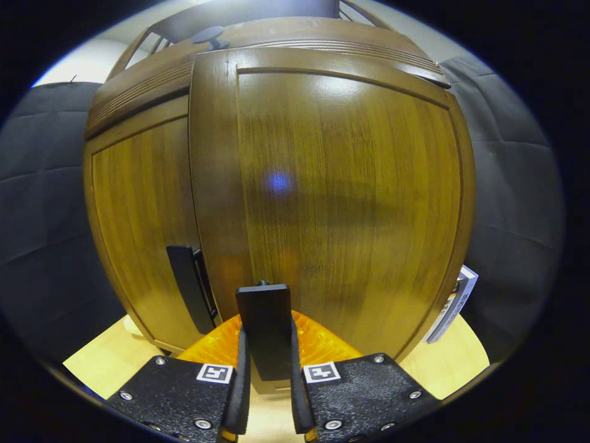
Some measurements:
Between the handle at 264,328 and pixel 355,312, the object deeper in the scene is pixel 355,312.
